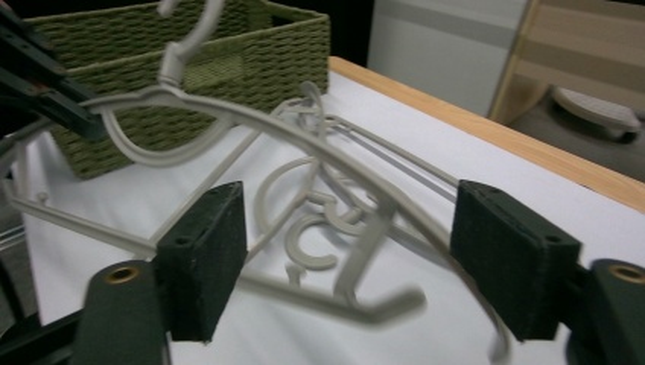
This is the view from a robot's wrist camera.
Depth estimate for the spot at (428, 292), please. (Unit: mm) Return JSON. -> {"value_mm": 269}
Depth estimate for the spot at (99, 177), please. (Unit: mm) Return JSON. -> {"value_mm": 389}
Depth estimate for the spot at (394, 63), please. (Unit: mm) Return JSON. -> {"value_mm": 1714}
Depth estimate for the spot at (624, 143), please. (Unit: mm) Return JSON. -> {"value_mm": 1461}
